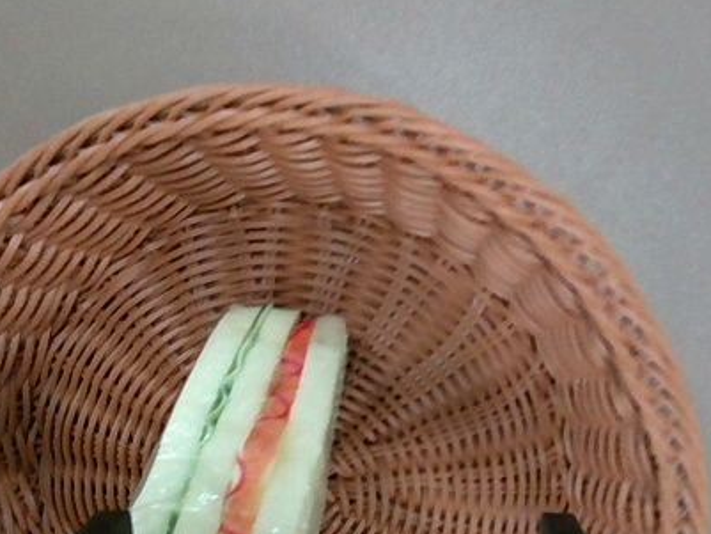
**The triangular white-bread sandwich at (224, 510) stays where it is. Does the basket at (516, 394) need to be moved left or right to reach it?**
Left.

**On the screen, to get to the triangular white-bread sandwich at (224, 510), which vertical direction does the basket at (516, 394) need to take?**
Down.

